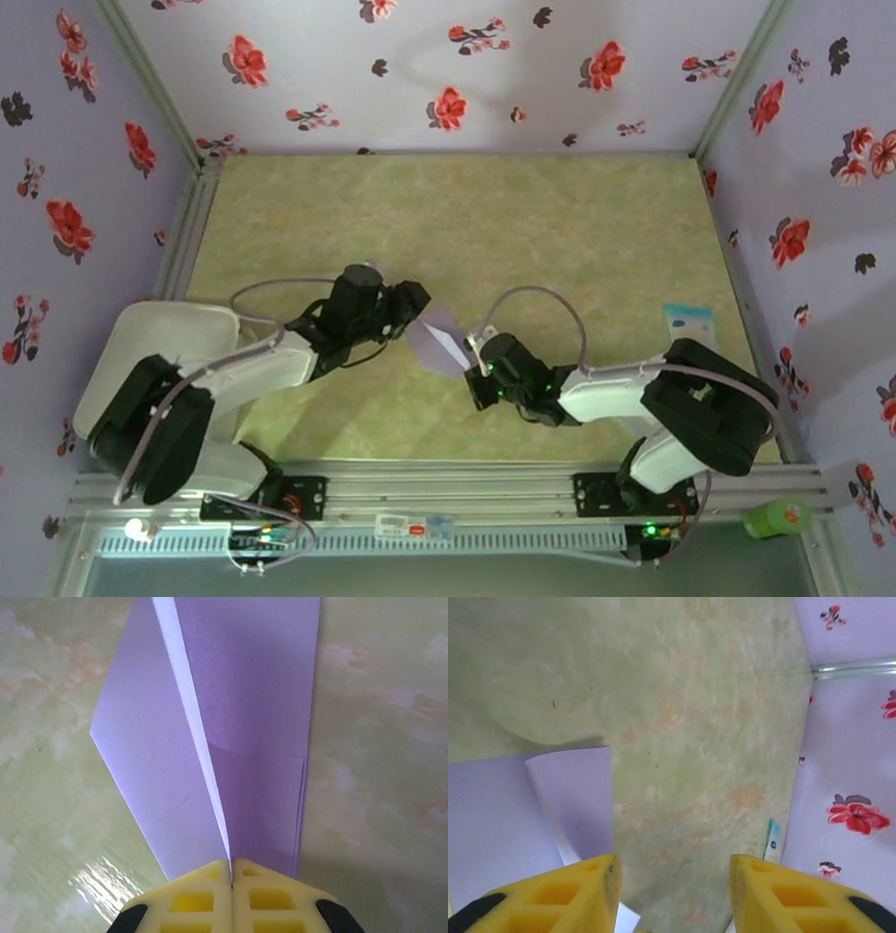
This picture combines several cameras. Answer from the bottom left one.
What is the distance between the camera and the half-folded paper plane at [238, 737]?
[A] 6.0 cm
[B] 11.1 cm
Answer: [B]
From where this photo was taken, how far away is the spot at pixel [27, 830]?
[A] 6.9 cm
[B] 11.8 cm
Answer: [B]
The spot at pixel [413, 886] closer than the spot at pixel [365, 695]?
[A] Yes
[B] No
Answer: [A]
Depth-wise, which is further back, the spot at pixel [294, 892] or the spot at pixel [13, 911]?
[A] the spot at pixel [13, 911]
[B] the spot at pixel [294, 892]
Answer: [A]
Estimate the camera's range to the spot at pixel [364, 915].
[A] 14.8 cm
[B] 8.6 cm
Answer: [B]
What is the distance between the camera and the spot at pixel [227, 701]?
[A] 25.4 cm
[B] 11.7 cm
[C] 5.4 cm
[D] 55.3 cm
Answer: [B]
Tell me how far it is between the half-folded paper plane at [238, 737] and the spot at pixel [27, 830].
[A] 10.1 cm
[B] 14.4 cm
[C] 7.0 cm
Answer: [A]
